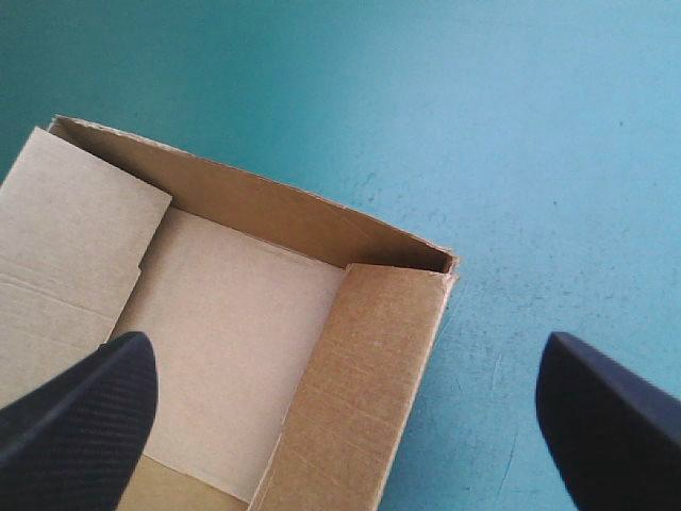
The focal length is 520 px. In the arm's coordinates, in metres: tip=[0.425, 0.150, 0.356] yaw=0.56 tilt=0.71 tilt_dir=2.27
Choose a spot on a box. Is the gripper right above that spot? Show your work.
Box: pixel (289, 309)
Where the gripper would land: (374, 396)
Gap right in the picture ≈ -0.069 m
Gap up in the picture ≈ 0.065 m
Picture right, in the arm's axes = (cos(yaw), sin(yaw)) = (cos(0.56), sin(0.56)) = (0.847, 0.531)
Picture up, in the arm's axes = (-sin(yaw), cos(yaw)) = (-0.531, 0.847)
Move = gap right * picture right + gap up * picture up = -0.069 * (0.847, 0.531) + 0.065 * (-0.531, 0.847) = (-0.093, 0.018) m
New position = tip + move = (0.425, 0.150) + (-0.093, 0.018) = (0.332, 0.168) m
Distance to move = sqrt((-0.093)^2 + 0.018^2) = 0.095 m
Lined up (within 0.02 m)? 0.095 >= 0.02, so no
